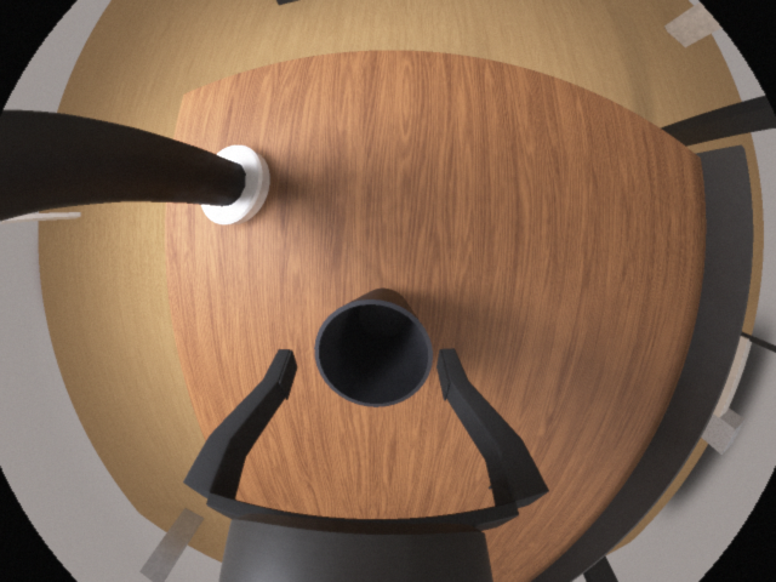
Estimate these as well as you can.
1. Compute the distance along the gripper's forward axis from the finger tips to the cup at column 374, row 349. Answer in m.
0.083 metres
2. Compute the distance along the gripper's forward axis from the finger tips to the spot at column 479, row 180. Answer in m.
0.160 metres
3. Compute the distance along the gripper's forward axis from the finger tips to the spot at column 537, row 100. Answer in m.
0.191 metres
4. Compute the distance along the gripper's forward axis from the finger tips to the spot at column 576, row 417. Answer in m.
0.047 metres
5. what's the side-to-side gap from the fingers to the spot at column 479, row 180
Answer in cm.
Right 10.9 centimetres
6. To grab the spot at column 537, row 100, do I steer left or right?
Right
